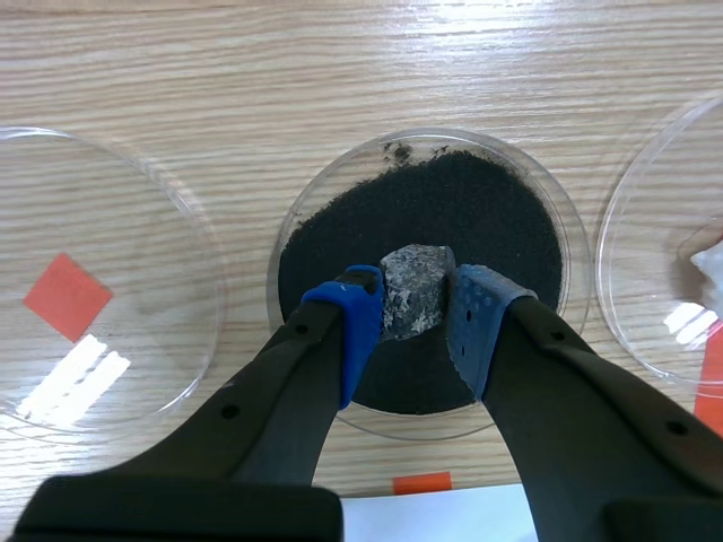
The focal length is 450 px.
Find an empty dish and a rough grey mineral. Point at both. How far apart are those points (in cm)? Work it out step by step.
Empty dish: pixel (103, 283), depth ≈ 13.4 cm
Rough grey mineral: pixel (415, 291), depth ≈ 14.9 cm
Difference in the image plane ≈ 9.6 cm
Depth difference = 14.9 - 13.4 = 1.5 cm
Distance = sqrt(difference in the image plane^2 + depth difference^2) = sqrt(9.6^2 + 1.5^2) = 9.7 cm
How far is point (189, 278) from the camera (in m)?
0.135
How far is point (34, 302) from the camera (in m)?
0.134
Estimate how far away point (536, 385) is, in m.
0.104
